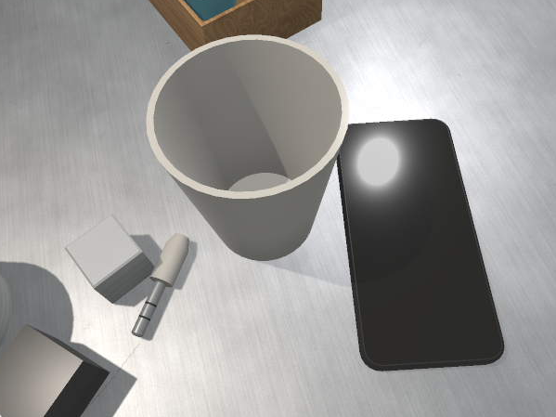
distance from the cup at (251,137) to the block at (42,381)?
The vector from the cup at (251,137) to the block at (42,381) has a length of 15.4cm.
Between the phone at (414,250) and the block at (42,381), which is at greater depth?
Of the phone at (414,250) and the block at (42,381), the more remote from the camera is the phone.
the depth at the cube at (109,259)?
Looking through the camera, the cube at (109,259) is about 24.8cm away.
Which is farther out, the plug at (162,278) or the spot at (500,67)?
Between the spot at (500,67) and the plug at (162,278), the one that lies farther from the camera is the spot at (500,67).
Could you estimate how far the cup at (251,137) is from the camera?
The cup at (251,137) has a depth from the camera of 26.9cm.
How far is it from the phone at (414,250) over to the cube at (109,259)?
The cube at (109,259) lies at a distance from the phone at (414,250) of about 15.9cm.
